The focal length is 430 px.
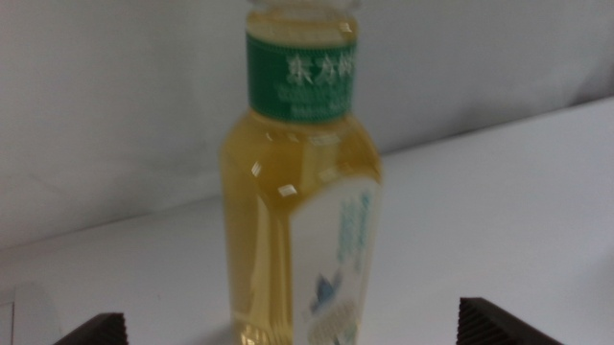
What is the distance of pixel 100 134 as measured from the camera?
0.916ft

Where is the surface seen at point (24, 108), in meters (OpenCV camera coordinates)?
(-0.164, -0.038, 0.249)

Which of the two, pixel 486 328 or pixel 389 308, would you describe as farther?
pixel 389 308

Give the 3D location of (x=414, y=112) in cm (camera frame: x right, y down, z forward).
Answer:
(9.6, -5.8, 40.2)

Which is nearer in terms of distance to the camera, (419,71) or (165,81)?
(165,81)

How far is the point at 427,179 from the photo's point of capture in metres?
0.389

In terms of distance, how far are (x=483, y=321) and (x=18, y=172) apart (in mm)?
281

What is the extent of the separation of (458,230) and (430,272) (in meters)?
0.053

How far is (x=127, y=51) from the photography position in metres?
0.256

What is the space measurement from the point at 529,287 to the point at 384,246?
9.7 cm

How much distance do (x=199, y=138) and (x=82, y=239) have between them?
0.353 feet

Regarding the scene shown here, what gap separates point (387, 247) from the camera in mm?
313

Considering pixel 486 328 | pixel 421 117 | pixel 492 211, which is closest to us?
pixel 486 328

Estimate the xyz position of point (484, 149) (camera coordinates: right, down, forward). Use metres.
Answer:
(0.172, -0.025, 0.431)

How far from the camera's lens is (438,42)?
37.0 cm

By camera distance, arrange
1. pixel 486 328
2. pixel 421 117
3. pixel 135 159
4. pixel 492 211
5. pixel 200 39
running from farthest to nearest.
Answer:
pixel 421 117
pixel 492 211
pixel 135 159
pixel 200 39
pixel 486 328

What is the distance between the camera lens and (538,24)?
426 millimetres

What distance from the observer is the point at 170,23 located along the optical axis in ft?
0.840

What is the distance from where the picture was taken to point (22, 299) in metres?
0.265

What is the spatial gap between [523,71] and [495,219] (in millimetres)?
193

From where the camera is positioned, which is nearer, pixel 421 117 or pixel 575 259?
pixel 575 259

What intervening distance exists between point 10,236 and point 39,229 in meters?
0.018

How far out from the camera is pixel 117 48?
0.252 m
